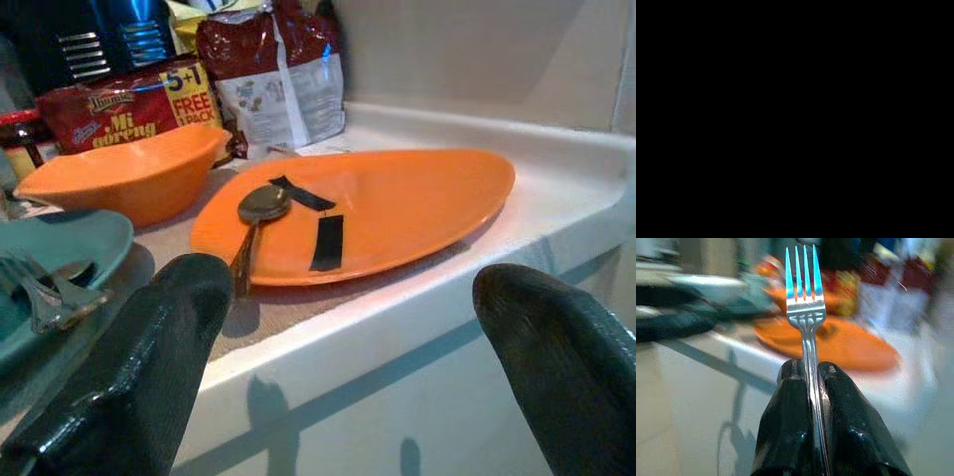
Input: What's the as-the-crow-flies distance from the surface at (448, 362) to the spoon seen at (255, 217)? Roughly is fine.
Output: 17 cm
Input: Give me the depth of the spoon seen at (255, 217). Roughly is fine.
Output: 30 cm
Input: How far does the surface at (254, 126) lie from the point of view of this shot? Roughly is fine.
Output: 49 cm
